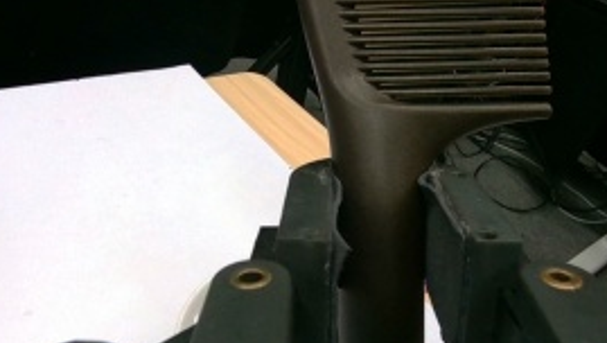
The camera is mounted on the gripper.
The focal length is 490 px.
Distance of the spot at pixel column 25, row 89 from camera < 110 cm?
yes
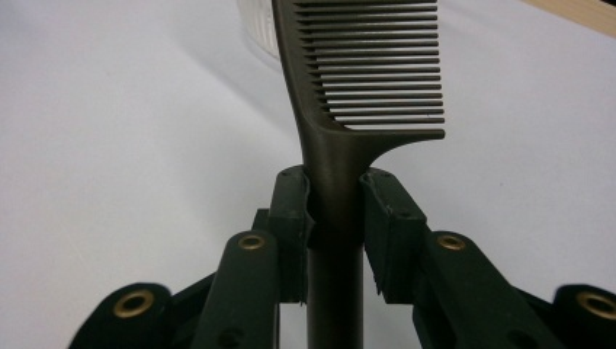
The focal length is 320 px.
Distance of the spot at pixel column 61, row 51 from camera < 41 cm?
yes
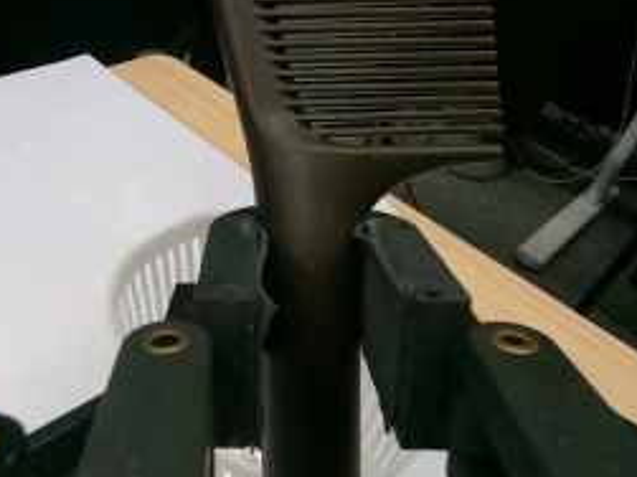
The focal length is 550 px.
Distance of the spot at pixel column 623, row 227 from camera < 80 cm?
no
